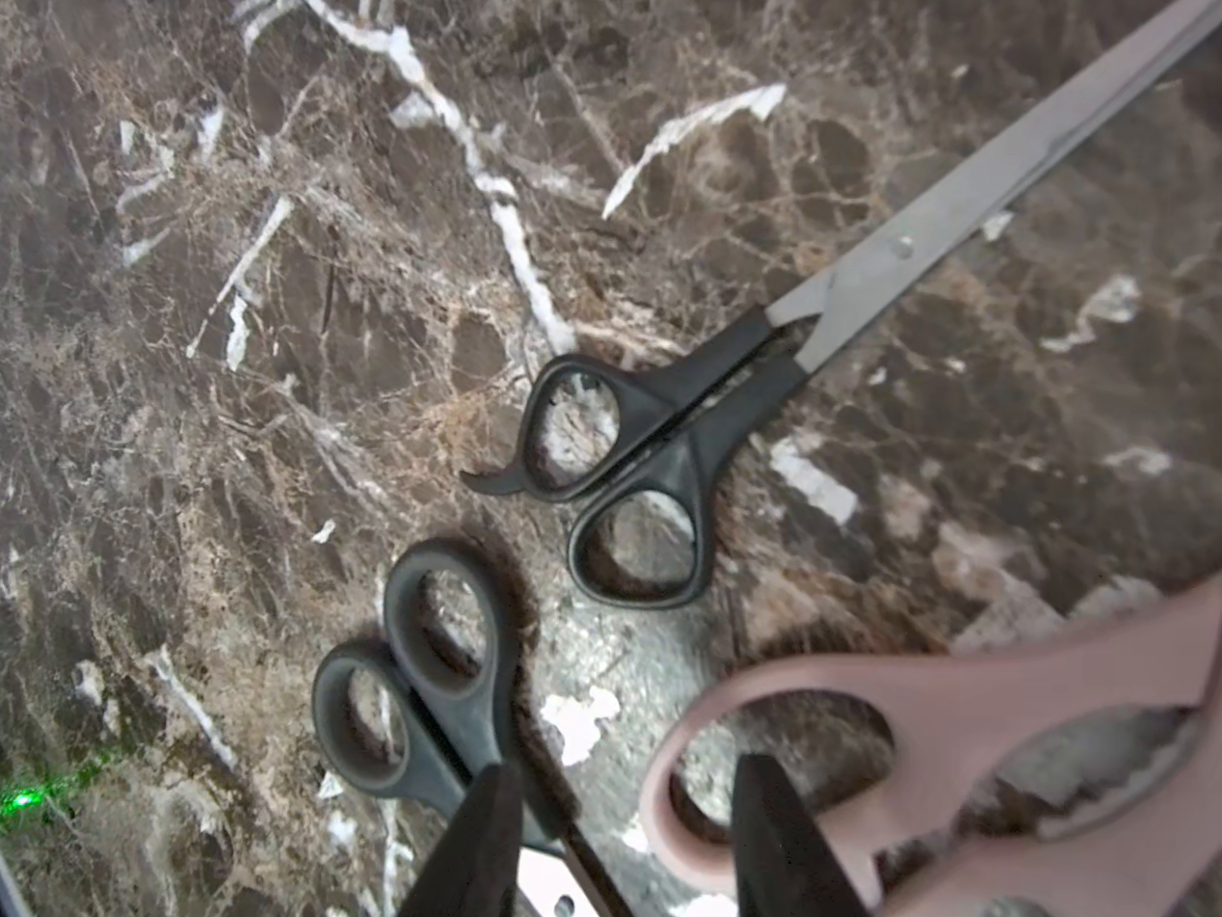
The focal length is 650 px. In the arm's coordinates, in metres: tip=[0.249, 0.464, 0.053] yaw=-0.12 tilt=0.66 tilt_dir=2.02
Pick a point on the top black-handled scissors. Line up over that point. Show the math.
Top black-handled scissors: pixel (675, 445)
Spot straight below the gripper: (688, 721)
Offset right in the picture ≈ 0.001 m
Offset up in the picture ≈ 0.050 m
Picture right, in the arm's axes = (cos(yaw), sin(yaw)) = (cos(-0.12), sin(-0.12)) = (0.993, -0.120)
Picture up, in the arm's axes = (-sin(yaw), cos(yaw)) = (0.120, 0.993)
Move = offset right × picture right + offset up × picture up = 0.001 × (0.993, -0.120) + 0.050 × (0.120, 0.993) = (0.007, 0.050) m
Goal = tip + move = (0.249, 0.464) + (0.007, 0.050) = (0.256, 0.514) m
Distance to move = √(0.007² + 0.050²) = 0.050 m
Lined up before moving (within 0.02 m)? 0.050 ≥ 0.02, so no
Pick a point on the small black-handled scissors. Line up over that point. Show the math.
Small black-handled scissors: pixel (457, 710)
Spot straight below the gripper: (688, 721)
Offset right in the picture ≈ -0.049 m
Offset up in the picture ≈ -0.002 m
Picture right, in the arm's axes = (cos(yaw), sin(yaw)) = (cos(-0.12), sin(-0.12)) = (0.993, -0.120)
Picture up, in the arm's axes = (-sin(yaw), cos(yaw)) = (0.120, 0.993)
Move = offset right × picture right + offset up × picture up = -0.049 × (0.993, -0.120) + (-0.002) × (0.120, 0.993) = (-0.049, 0.004) m
Goal = tip + move = (0.249, 0.464) + (-0.049, 0.004) = (0.200, 0.468) m
Distance to move = √((-0.049)² + 0.004²) = 0.049 m
Lined up before moving (within 0.02 m)? 0.049 ≥ 0.02, so no
